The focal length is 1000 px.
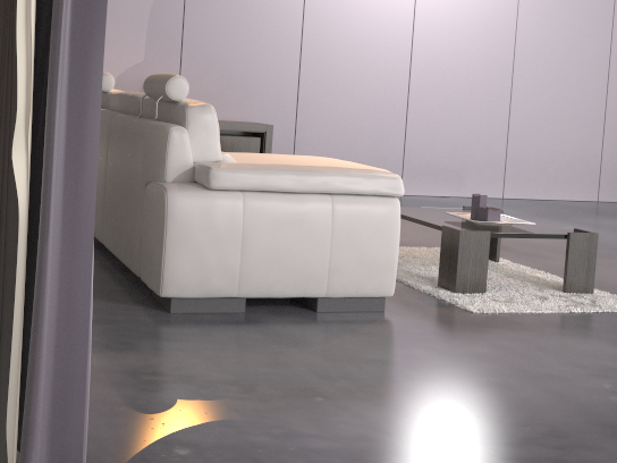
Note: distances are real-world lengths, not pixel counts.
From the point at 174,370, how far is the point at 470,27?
20.9 feet

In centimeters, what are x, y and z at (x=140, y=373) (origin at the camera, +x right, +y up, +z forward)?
(-48, -40, 285)

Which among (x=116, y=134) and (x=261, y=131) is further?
(x=261, y=131)

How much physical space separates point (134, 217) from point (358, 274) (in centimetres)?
90

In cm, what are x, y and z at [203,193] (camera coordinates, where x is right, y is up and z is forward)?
(-37, 14, 357)

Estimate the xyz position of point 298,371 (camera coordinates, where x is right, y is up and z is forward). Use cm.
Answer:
(-3, -41, 301)

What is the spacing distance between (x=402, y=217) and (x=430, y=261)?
16.5 inches

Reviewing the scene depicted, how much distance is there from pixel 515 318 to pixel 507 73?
205 inches

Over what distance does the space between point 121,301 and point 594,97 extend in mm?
6543

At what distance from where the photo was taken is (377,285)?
3.87 m

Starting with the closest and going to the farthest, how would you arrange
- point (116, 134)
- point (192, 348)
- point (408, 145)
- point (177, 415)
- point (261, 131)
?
point (177, 415), point (192, 348), point (116, 134), point (261, 131), point (408, 145)

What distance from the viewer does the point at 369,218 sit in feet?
12.5

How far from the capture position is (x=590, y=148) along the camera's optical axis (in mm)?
9268

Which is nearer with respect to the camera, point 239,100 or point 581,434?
point 581,434

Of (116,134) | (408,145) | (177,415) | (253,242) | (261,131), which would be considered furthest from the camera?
(408,145)

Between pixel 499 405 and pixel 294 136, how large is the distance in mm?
5503

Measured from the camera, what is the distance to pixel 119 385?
2.73 meters

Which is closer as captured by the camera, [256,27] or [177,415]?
[177,415]

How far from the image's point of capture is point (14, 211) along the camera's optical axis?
4.74ft

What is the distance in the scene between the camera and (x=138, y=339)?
321 cm

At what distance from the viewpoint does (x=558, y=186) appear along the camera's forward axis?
9.20 m

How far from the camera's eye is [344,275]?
12.5ft

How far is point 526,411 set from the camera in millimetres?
2822
